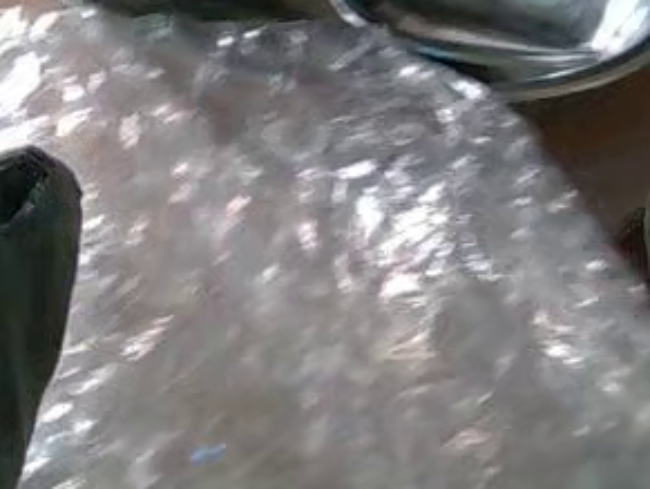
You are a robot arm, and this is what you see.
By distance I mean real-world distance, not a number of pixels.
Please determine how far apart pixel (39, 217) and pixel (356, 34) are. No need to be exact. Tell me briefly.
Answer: Best guess: 8 cm.
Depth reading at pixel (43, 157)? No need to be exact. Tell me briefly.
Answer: Somewhere near 9 cm.
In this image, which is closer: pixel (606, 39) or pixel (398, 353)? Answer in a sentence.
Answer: I'd say pixel (398, 353).
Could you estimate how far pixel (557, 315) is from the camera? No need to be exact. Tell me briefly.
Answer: 12 cm from the camera.
